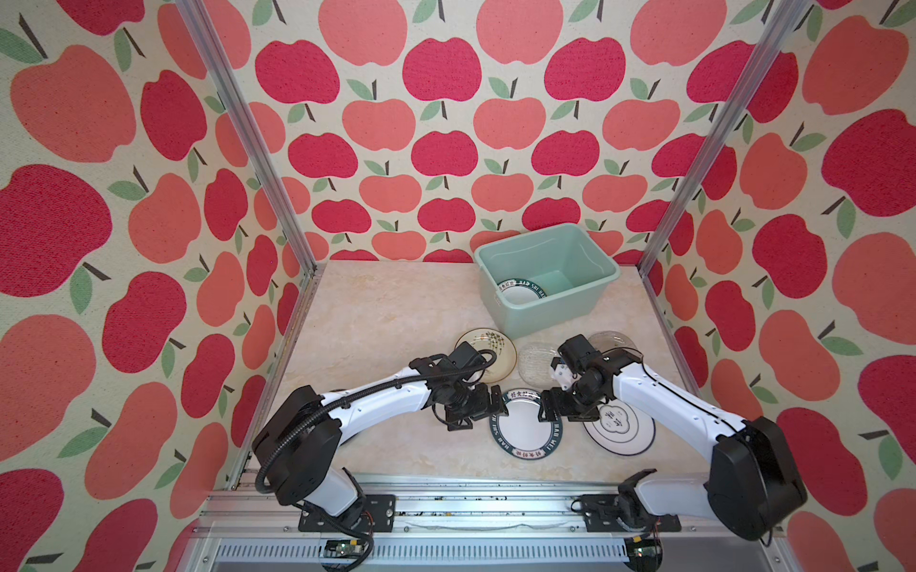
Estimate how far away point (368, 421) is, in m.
0.507
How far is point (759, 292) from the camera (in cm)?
78.5
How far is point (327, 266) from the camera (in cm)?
124.4
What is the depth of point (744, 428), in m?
0.450
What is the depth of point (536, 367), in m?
0.983
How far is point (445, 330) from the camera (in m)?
1.065
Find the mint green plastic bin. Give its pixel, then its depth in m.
(546, 280), 1.154 m
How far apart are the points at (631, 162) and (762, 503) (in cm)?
85.6
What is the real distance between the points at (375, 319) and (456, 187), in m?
0.475
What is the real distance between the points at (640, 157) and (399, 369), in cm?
89.8
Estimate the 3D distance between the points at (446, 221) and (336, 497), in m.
0.824
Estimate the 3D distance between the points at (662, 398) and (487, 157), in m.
0.746
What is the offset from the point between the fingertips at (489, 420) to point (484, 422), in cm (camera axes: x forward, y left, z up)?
7.7, 0.8, -3.3
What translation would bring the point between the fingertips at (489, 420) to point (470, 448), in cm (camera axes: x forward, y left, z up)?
3.6, 4.3, -8.2
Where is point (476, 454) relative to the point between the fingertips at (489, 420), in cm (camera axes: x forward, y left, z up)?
2.4, 3.0, -9.2
